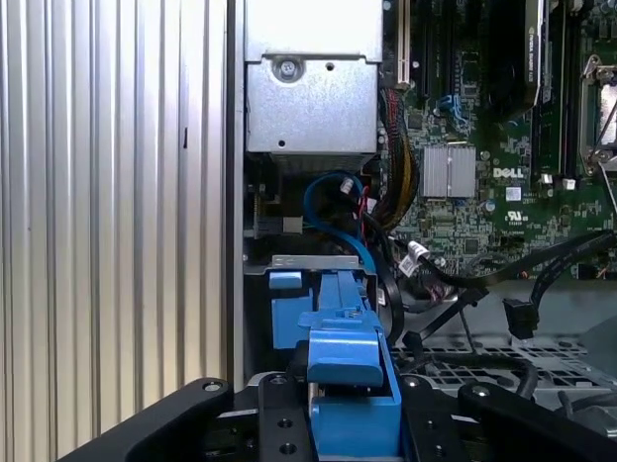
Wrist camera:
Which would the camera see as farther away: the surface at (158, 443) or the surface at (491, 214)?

surface at (491, 214)

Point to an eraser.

Eraser not visible.

